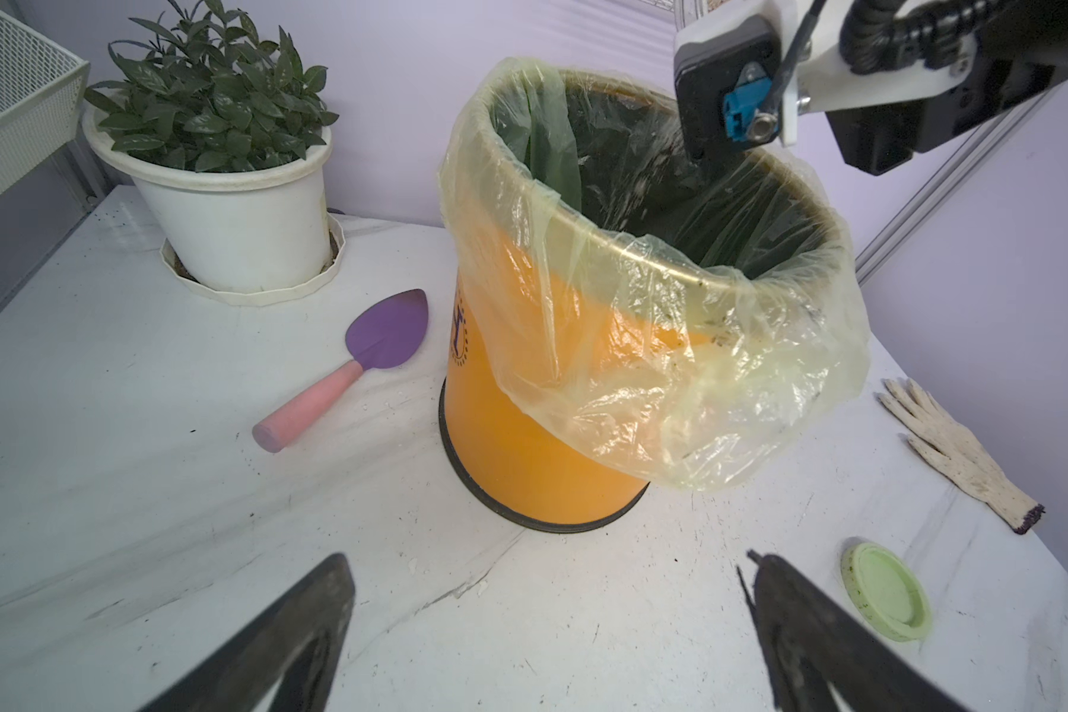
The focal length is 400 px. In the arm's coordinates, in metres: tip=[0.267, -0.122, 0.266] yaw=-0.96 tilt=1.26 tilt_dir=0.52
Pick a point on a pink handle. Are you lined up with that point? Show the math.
Pink handle: pixel (298, 413)
Going straight down, the gripper lands at: (459, 701)
Gap right in the image ≈ -0.159 m
Gap up in the image ≈ 0.163 m
Image right, in the arm's axes = (cos(yaw), sin(yaw)) = (cos(-0.96), sin(-0.96)) = (0.574, -0.819)
Image up, in the arm's axes = (-sin(yaw), cos(yaw)) = (0.819, 0.574)
Move = gap right × image right + gap up × image up = -0.159 × (0.574, -0.819) + 0.163 × (0.819, 0.574) = (0.042, 0.224) m
New position = tip + move = (0.267, -0.122) + (0.042, 0.224) = (0.309, 0.102) m
Length of the move = √(0.042² + 0.224²) = 0.228 m
Lined up (within 0.02 m)? 0.228 ≥ 0.02, so no
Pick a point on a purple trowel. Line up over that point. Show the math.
Purple trowel: pixel (385, 332)
Going straight down, the gripper lands at: (459, 701)
Gap right in the image ≈ -0.125 m
Gap up in the image ≈ 0.278 m
Image right, in the arm's axes = (cos(yaw), sin(yaw)) = (cos(-0.96), sin(-0.96)) = (0.574, -0.819)
Image up, in the arm's axes = (-sin(yaw), cos(yaw)) = (0.819, 0.574)
Move = gap right × image right + gap up × image up = -0.125 × (0.574, -0.819) + 0.278 × (0.819, 0.574) = (0.156, 0.262) m
New position = tip + move = (0.267, -0.122) + (0.156, 0.262) = (0.423, 0.140) m
Length of the move = √(0.156² + 0.262²) = 0.305 m
Lined up before the move (within 0.02 m)? 0.305 ≥ 0.02, so no
